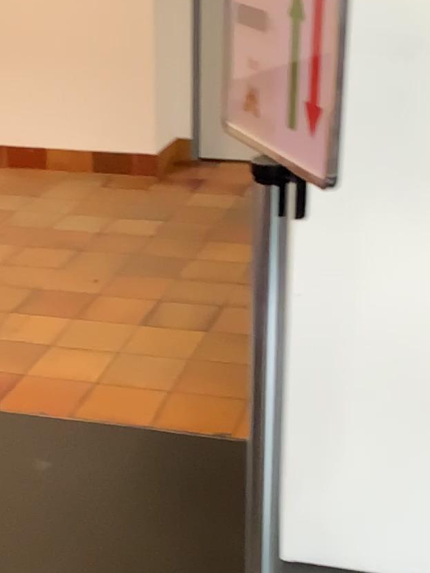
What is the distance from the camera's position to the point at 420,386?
7.60ft

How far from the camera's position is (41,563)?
2.52 meters

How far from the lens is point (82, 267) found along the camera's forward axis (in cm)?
442

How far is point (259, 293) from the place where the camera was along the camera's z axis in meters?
1.90

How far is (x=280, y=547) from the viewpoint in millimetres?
2375

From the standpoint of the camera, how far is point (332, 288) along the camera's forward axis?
7.49 feet

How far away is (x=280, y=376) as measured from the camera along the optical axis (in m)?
1.97

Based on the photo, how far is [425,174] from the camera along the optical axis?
7.10ft

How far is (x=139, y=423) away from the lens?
10.4ft
